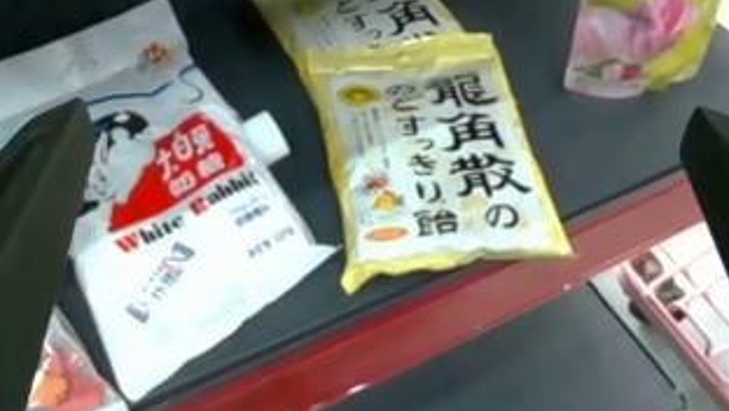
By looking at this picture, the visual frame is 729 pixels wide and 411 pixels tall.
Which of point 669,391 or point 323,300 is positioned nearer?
point 323,300

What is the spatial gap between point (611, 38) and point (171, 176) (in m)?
0.300

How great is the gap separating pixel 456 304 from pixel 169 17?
25.3cm

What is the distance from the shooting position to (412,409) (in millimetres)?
808

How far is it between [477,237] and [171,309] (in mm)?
171

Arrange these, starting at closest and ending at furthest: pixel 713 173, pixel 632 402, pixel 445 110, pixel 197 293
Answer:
pixel 713 173, pixel 197 293, pixel 445 110, pixel 632 402

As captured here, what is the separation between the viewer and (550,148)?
510 millimetres

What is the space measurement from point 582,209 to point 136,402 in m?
0.282

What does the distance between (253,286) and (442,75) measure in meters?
0.200

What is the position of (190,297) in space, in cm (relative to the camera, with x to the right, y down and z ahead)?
(-9.2, 4.9, 40.5)

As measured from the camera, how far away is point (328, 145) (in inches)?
19.04

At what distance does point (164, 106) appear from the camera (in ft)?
1.483

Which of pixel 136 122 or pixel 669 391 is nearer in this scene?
pixel 136 122

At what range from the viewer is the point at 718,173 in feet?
0.388

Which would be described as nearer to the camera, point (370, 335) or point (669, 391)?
point (370, 335)

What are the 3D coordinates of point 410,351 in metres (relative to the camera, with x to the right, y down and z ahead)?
(0.026, 0.084, 0.451)

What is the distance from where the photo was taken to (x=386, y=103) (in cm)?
49.3

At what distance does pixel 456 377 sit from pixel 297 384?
43.9cm

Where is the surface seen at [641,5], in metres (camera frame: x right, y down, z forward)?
(0.175, -0.127, 0.487)

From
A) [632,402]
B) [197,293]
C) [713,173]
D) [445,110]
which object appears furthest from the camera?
[632,402]

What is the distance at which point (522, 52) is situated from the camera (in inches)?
22.43

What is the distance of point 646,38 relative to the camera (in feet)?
1.663

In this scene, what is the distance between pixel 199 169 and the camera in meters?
0.431
